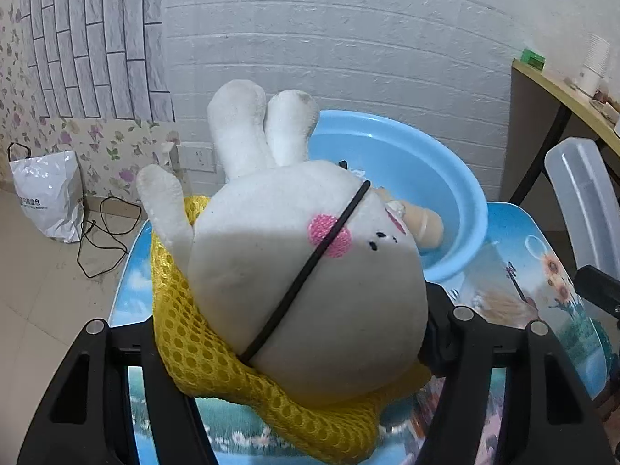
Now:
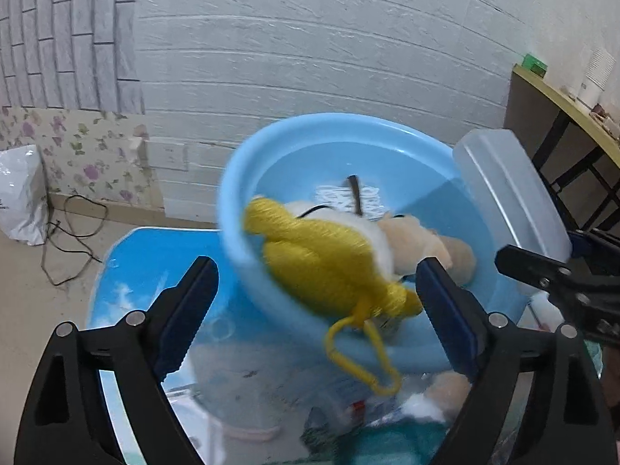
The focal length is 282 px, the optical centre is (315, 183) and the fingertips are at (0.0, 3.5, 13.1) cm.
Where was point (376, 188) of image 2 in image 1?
[363, 171]
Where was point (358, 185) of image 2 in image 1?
[347, 168]
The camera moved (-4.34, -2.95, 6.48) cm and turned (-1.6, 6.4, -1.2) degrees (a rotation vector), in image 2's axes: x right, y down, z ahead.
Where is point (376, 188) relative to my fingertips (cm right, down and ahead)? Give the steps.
In image 1: (363, 171)
Lens distortion: small
Without the rotation = (363, 171) rotated by (1.6, -6.4, 1.2) degrees = (331, 164)
Disparity in x = 331 - 376 = -45 px
Pixels from centre = 331 - 315 = 16 px
Depth = (focal length * move right - pixels from centre * move ahead) / disparity = (282 * (-4.34) - 16 * 6.48) / (-45) = (-1223.88 - 103.68) / (-45) = -1327.56 / (-45) = 29.5 cm
Right of the camera = (x - centre x) * depth / focal length = (376 - 315) * 29.5 / 282 = 6.4 cm
Down from the camera = (y - centre y) * depth / focal length = (188 - 183) * 29.5 / 282 = 0.5 cm
From the fingertips = (right, down, depth) - fingertips = (6.4, 0.5, 29.5) - (0.0, 3.5, 13.1) = (6.4, -3.0, 16.4) cm
Between the fingers? no
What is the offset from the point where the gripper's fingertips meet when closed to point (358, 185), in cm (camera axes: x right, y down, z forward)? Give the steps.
In image 1: (347, 168)
Lens distortion: small
Without the rotation = (347, 168) rotated by (1.6, -6.4, 1.2) degrees = (316, 161)
Disparity in x = 316 - 358 = -42 px
Pixels from centre = 316 - 315 = 1 px
Depth = (focal length * move right - pixels from centre * move ahead) / disparity = (282 * (-4.34) - 1 * 6.48) / (-42) = (-1223.88 - 6.48) / (-42) = -1230.36 / (-42) = 29.3 cm
Right of the camera = (x - centre x) * depth / focal length = (358 - 315) * 29.3 / 282 = 4.5 cm
Down from the camera = (y - centre y) * depth / focal length = (185 - 183) * 29.3 / 282 = 0.2 cm
From the fingertips = (right, down, depth) - fingertips = (4.5, 0.2, 29.3) - (0.0, 3.5, 13.1) = (4.5, -3.3, 16.2) cm
Between the fingers? no
